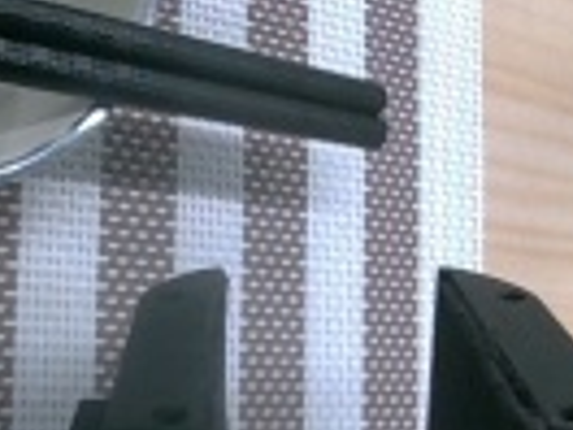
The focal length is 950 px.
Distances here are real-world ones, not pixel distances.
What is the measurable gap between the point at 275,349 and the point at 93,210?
0.115 feet

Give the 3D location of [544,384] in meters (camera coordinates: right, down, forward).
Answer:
(0.021, 0.014, 0.078)

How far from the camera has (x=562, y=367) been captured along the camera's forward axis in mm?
81

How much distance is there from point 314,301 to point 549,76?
70mm

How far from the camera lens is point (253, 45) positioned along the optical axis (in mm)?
147

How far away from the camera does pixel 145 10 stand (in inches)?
4.59

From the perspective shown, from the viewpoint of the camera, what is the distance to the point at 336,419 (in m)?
0.15

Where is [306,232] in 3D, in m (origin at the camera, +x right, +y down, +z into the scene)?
(0.003, 0.003, 0.148)

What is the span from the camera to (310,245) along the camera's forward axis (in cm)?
14.8

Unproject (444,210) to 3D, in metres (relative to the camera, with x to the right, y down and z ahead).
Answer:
(0.027, -0.001, 0.164)

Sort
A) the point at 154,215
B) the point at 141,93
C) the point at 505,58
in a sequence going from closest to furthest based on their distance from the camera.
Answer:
the point at 141,93
the point at 154,215
the point at 505,58

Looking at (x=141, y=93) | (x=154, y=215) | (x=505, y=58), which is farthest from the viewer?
(x=505, y=58)

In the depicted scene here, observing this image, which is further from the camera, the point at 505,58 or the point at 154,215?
the point at 505,58

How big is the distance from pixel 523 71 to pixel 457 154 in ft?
0.08

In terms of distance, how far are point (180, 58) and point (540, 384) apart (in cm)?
5.6

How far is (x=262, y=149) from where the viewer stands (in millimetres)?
145

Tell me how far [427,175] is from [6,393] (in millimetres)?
80

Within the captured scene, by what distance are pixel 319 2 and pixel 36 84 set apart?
6.5cm

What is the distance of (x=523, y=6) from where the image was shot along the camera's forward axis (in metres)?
0.18

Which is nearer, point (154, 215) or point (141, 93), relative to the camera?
point (141, 93)

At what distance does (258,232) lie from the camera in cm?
14.3

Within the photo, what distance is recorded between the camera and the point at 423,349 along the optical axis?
158mm
